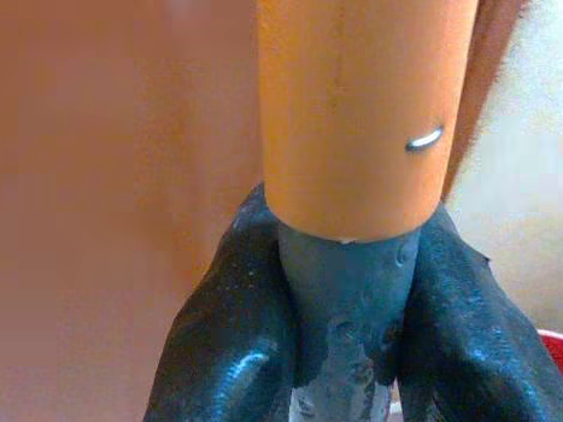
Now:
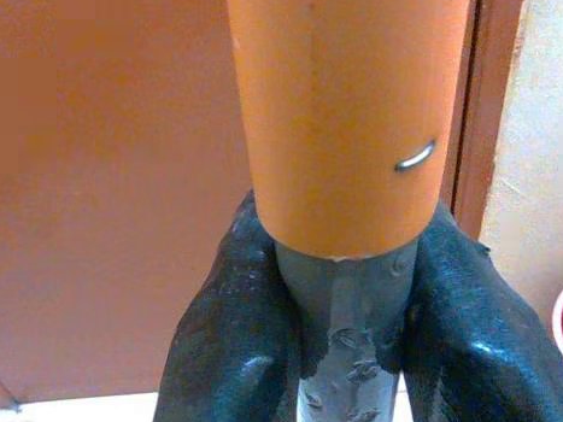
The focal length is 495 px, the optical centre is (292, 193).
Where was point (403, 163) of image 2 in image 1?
moved
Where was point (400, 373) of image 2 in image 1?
on the gripper
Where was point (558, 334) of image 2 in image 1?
hidden
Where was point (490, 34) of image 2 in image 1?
hidden
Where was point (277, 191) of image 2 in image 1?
moved
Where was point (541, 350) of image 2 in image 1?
on the gripper
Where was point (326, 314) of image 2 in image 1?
on the gripper
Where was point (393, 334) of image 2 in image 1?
on the gripper
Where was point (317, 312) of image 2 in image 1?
on the gripper
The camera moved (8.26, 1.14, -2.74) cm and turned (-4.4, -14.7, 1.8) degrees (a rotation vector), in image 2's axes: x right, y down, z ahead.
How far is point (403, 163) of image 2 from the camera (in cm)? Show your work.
In image 1: it moved, so can't triangulate
Depth ≈ 5.6 cm
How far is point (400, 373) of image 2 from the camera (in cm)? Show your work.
In image 1: it moves with the camera, so can't triangulate
Depth ≈ 8.2 cm
